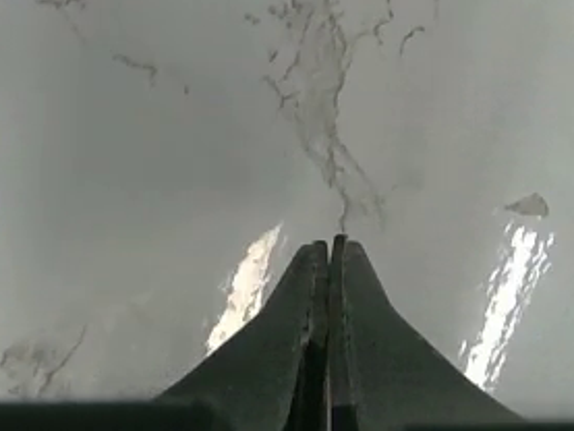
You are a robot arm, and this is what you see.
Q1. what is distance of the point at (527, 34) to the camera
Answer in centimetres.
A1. 17.2 centimetres.

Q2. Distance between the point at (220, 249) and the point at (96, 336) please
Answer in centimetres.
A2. About 2.9 centimetres.

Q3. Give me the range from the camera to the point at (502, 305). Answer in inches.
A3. I'd say 7.5 inches.

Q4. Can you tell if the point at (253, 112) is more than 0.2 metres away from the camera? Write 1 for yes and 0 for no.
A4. 0

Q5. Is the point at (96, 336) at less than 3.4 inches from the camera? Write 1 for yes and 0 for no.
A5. 0

